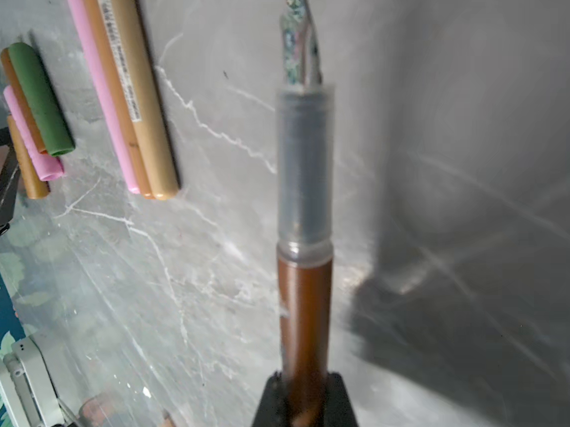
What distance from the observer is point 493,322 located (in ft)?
0.242

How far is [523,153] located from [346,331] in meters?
0.067

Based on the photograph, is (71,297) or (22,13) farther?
(71,297)

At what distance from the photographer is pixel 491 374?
7.8cm

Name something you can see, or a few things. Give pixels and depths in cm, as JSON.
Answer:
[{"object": "brown pen", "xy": [304, 306], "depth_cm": 6.8}]

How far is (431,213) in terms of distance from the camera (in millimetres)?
75

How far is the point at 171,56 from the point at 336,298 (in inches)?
3.81

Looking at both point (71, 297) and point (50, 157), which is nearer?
point (50, 157)

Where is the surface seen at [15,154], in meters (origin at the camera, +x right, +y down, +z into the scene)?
(-0.197, -0.042, 0.254)

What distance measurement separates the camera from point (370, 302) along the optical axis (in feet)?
0.311

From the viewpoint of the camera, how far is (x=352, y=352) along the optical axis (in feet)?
0.347

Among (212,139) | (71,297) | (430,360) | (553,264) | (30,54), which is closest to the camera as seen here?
(553,264)

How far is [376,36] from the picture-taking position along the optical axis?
71 millimetres

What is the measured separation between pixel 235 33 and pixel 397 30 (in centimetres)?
4.9

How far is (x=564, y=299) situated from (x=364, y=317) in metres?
0.048

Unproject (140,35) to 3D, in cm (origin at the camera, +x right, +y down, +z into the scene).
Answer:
(-5.2, -6.1, 12.2)

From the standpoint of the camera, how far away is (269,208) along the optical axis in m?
0.109

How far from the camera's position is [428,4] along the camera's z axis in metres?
0.063
